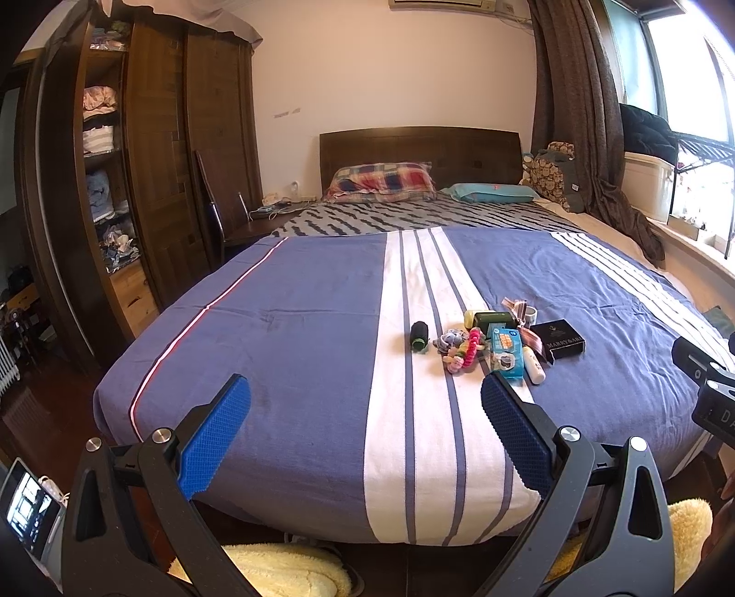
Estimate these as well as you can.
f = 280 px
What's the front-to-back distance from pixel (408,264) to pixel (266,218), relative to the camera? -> Roughly 1068 millimeters.
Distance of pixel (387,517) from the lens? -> Roughly 242 millimeters.
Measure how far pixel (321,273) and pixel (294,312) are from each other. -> Roughly 192 millimeters in a straight line.
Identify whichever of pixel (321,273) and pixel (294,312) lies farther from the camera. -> That's pixel (321,273).
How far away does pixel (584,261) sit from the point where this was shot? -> Estimated at 684 millimeters.
